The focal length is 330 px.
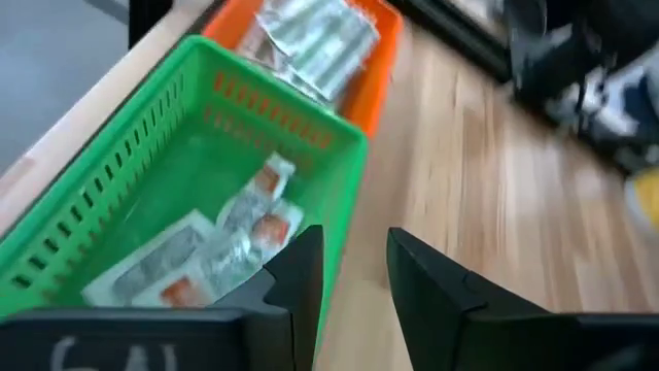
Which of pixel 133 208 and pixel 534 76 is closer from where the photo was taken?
pixel 133 208

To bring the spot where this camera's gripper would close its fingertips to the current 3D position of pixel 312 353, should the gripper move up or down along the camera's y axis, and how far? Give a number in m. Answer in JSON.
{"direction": "down", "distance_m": 0.021}

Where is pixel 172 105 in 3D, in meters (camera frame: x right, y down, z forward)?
(-0.084, -0.044, 0.176)

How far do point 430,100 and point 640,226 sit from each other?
1.215ft

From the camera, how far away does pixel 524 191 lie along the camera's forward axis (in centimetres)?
36.8

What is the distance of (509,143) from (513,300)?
1.260ft

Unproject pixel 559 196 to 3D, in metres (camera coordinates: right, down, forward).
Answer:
(0.276, 0.010, 0.401)

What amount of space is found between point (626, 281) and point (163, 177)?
1.648 feet

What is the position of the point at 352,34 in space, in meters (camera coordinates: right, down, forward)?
(0.016, -0.117, 0.253)

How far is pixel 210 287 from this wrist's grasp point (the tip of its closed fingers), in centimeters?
9.8

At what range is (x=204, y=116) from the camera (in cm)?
20.6

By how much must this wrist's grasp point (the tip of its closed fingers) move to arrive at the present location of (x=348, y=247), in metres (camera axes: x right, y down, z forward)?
(0.002, 0.022, 0.122)

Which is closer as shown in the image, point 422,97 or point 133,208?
point 133,208

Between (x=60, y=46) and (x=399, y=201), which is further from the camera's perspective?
(x=60, y=46)

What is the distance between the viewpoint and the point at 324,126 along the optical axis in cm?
19.6

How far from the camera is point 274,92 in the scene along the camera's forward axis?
185 millimetres

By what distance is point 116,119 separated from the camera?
0.136 m

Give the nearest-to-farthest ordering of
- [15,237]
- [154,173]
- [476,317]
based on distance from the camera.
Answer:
1. [476,317]
2. [15,237]
3. [154,173]

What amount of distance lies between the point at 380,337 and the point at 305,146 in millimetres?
132

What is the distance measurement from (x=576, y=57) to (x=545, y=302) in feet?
0.979

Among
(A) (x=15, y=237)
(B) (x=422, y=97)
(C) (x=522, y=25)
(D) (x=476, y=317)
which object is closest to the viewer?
(D) (x=476, y=317)

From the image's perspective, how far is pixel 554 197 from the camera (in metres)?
0.393

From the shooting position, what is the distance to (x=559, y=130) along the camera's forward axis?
0.462m

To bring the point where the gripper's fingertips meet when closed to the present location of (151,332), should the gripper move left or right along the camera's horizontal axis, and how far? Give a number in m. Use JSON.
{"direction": "left", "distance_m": 0.029}

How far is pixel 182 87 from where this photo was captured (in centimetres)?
17.8

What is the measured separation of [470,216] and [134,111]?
275 mm

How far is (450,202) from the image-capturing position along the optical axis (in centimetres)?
30.2
